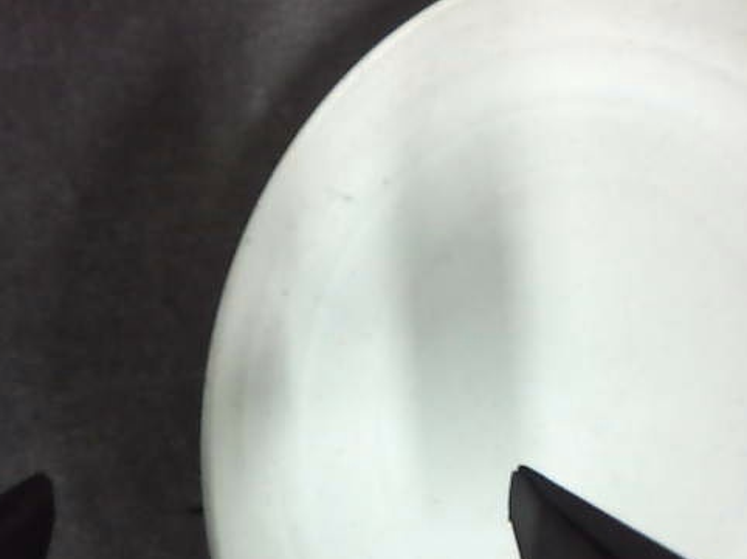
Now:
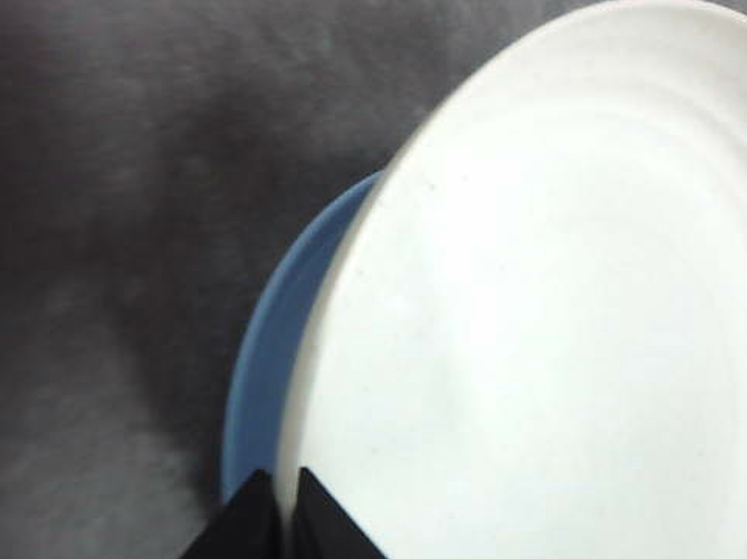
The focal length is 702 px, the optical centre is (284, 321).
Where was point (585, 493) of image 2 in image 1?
out of view
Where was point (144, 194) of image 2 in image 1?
out of view
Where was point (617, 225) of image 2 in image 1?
out of view
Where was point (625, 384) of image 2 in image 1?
out of view
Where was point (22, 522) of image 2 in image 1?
out of view
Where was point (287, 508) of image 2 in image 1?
on the gripper
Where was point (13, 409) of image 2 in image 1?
out of view
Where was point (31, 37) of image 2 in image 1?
out of view
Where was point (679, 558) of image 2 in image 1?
out of view
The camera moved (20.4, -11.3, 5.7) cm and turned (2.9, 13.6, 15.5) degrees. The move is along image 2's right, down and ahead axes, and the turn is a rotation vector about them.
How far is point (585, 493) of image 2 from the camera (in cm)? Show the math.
Same point in image 1: out of view, so can't triangulate
Depth ≈ 16.3 cm
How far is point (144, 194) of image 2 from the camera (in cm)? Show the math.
Same point in image 1: out of view, so can't triangulate
Depth ≈ 21.4 cm
